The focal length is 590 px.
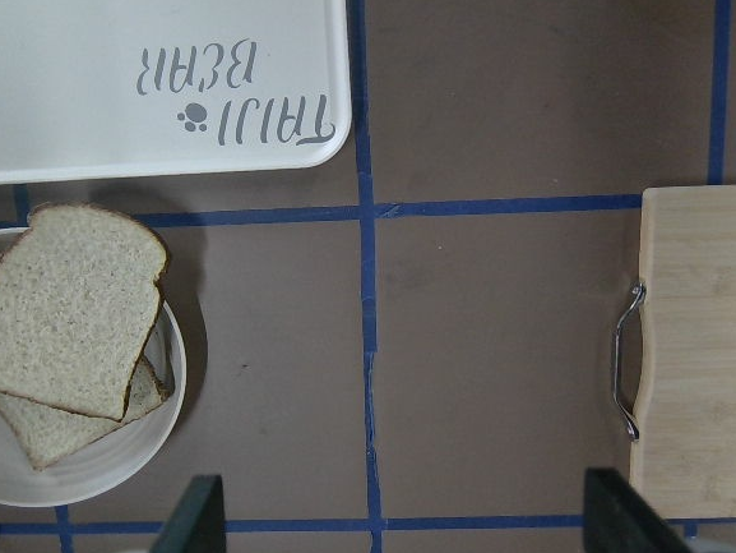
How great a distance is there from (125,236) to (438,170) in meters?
0.21

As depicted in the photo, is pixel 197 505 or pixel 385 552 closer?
pixel 197 505

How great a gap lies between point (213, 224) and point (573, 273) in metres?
0.26

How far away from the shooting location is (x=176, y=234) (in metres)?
0.42

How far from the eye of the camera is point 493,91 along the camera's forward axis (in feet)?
1.30

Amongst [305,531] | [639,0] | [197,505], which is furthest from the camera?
[305,531]

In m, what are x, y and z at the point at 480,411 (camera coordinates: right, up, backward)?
(0.083, -0.100, -0.439)

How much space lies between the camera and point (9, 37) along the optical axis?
39.3cm

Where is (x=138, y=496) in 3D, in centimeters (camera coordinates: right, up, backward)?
(-17.8, -17.0, -45.8)

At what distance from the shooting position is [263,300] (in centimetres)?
42.7

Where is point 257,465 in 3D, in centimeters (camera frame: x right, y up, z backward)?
(-8.5, -14.4, -45.1)

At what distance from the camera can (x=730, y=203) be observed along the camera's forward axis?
392 mm

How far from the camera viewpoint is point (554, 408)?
43.6cm

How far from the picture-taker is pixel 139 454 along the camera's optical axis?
42.7cm

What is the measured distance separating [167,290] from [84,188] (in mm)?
92

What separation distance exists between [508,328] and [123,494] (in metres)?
0.32

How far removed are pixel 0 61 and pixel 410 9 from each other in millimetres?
281

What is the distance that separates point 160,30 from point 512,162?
0.834ft

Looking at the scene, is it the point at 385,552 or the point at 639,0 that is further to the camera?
the point at 385,552

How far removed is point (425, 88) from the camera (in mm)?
396

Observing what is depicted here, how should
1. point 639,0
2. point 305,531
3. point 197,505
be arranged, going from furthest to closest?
point 305,531
point 639,0
point 197,505

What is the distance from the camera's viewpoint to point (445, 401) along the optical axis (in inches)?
17.23

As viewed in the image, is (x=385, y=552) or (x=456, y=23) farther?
(x=385, y=552)
